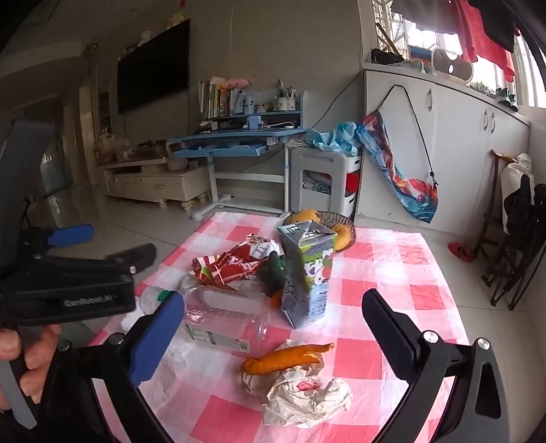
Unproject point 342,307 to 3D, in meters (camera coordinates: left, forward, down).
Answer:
(-0.095, 0.270, 0.116)

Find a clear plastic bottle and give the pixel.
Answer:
(226,316)

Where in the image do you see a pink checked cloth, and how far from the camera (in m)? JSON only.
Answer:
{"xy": [396, 278], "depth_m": 0.308}

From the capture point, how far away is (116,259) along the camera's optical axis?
107 mm

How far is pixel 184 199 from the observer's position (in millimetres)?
1545

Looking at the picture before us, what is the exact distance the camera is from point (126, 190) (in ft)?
6.035

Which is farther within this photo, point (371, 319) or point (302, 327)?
point (302, 327)

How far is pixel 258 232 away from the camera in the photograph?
0.447 m

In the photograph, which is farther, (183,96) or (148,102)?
(148,102)

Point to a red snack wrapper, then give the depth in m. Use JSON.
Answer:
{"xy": [230, 265], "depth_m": 0.286}

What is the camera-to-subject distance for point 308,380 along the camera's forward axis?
0.528ft

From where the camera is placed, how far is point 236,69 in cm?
133.3

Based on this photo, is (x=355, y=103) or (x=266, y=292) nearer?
(x=266, y=292)

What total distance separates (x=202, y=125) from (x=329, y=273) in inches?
57.92

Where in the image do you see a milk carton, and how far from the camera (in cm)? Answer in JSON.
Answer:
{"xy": [308, 274], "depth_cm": 19.6}

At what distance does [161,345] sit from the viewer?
72mm

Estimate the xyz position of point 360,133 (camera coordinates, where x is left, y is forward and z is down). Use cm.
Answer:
(-46.1, 102.3, -46.8)

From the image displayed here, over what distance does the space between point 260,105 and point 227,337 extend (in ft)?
4.889

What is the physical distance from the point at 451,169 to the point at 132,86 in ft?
9.486

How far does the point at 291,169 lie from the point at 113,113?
2.565 metres

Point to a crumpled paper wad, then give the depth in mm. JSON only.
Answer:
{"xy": [308, 398], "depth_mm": 140}

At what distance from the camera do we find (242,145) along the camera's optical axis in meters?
1.057
